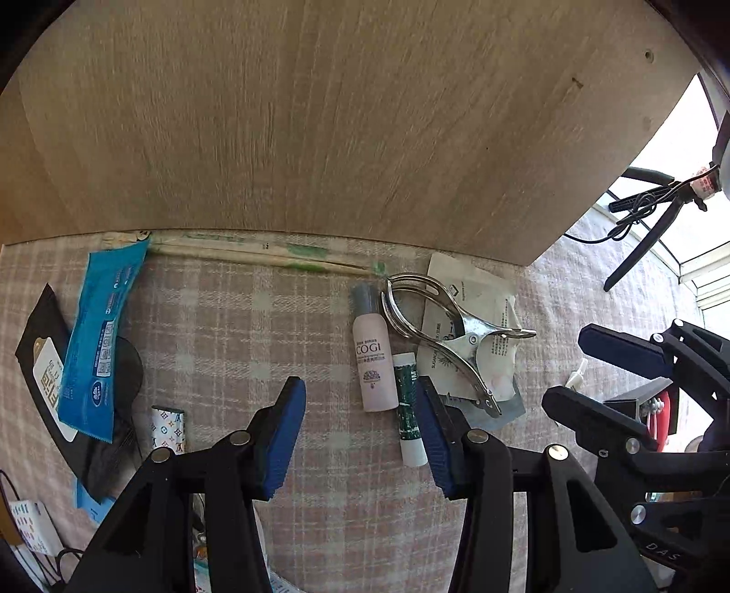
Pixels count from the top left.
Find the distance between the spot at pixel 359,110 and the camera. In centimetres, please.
about 9.3 cm
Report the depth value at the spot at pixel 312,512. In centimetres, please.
about 13.9 cm
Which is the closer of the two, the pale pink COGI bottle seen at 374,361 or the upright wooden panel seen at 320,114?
the upright wooden panel
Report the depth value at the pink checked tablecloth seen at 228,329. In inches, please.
about 6.1 in
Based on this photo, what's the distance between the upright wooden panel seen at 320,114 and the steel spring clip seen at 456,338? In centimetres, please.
about 14.3 cm
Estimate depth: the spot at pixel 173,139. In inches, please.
about 3.5 in
